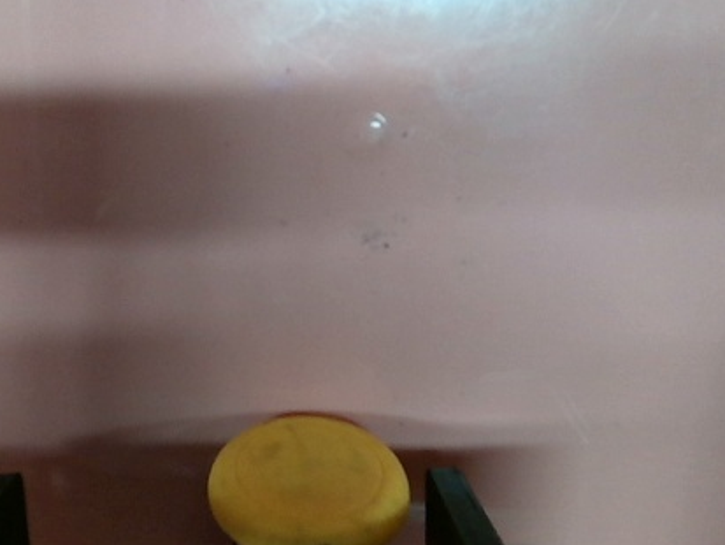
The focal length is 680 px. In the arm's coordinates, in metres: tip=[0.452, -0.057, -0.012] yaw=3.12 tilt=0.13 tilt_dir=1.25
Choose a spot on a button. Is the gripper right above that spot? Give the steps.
Button: at (309, 494)
Spot straight below the gripper: (227, 489)
Error right in the image ≈ 0.019 m
Error up in the image ≈ 0.022 m
Image right, in the arm's axes = (cos(yaw), sin(yaw)) = (cos(3.12), sin(3.12)) = (-1.000, 0.022)
Image up, in the arm's axes = (-sin(yaw), cos(yaw)) = (-0.022, -1.000)
Move = error right × image right + error up × image up = 0.019 × (-1.000, 0.022) + 0.022 × (-0.022, -1.000) = (-0.019, -0.022) m
New position = tip + move = (0.452, -0.057) + (-0.019, -0.022) = (0.433, -0.079) m
Distance to move = √((-0.019)² + (-0.022)²) = 0.029 m
Lined up (within 0.02 m)? 0.029 ≥ 0.02, so no
